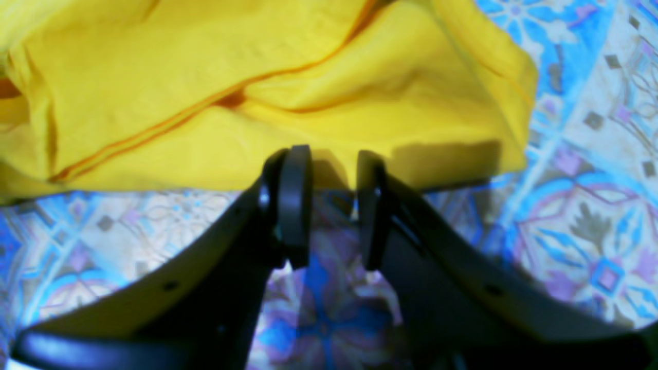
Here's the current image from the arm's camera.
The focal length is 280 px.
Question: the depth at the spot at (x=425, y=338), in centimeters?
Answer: roughly 7 centimeters

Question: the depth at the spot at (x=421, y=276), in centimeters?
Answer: roughly 7 centimeters

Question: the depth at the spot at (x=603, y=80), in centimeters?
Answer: roughly 13 centimeters

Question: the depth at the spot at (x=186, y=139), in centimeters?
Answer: roughly 14 centimeters

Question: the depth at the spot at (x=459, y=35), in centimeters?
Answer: roughly 14 centimeters

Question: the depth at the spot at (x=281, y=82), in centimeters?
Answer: roughly 14 centimeters

